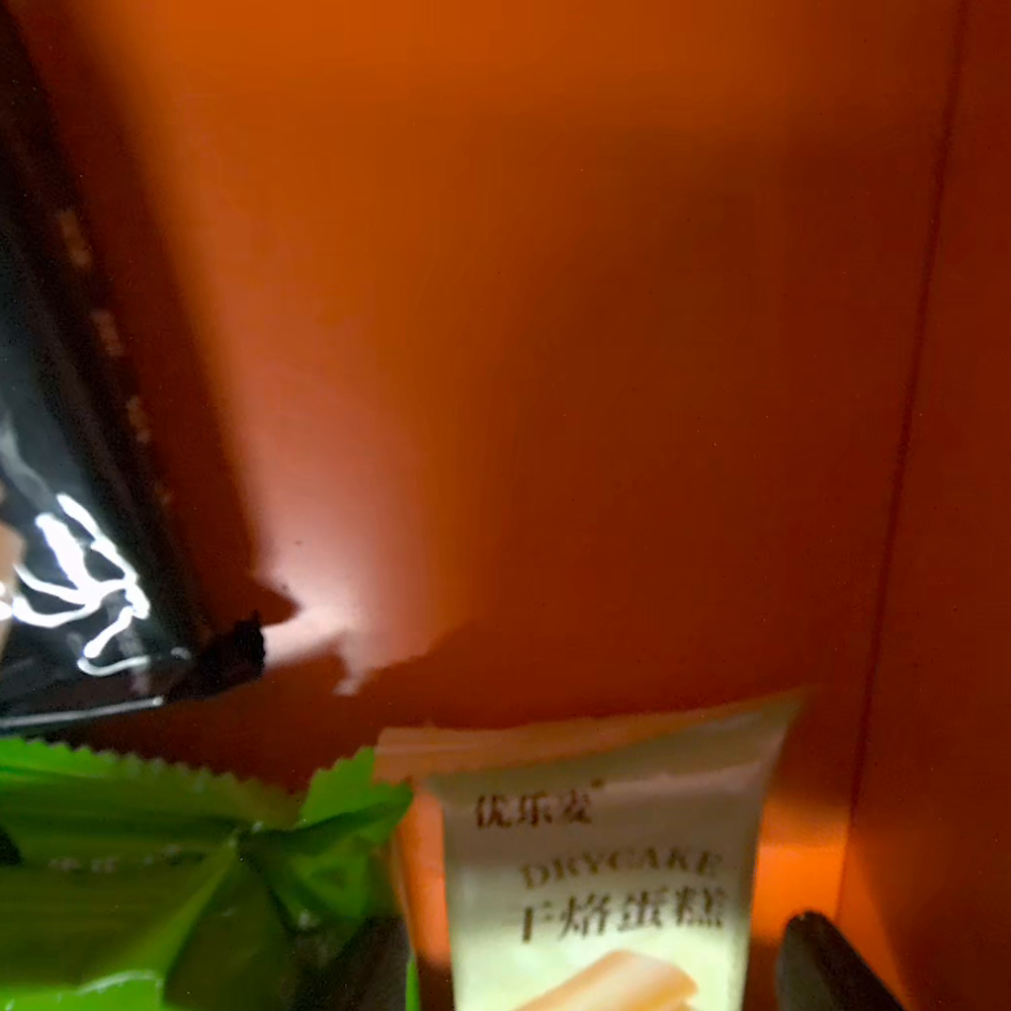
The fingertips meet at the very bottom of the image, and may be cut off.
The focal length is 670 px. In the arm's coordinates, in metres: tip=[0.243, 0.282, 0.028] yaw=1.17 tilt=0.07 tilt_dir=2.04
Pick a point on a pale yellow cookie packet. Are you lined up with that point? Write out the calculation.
Pale yellow cookie packet: pixel (598, 882)
Where the gripper would land: (588, 952)
Error right in the image ≈ 0.001 m
Error up in the image ≈ 0.012 m
Image right, in the arm's axes = (cos(yaw), sin(yaw)) = (cos(1.17), sin(1.17)) = (0.390, 0.921)
Image up, in the arm's axes = (-sin(yaw), cos(yaw)) = (-0.921, 0.390)
Move = error right * image right + error up * image up = 0.001 * (0.390, 0.921) + 0.012 * (-0.921, 0.390) = (-0.011, 0.006) m
Goal = tip + move = (0.243, 0.282) + (-0.011, 0.006) = (0.232, 0.288) m
Length of the move = sqrt((-0.011)^2 + 0.006^2) = 0.013 m
Lined up (within 0.02 m)? 0.013 < 0.02, so yes
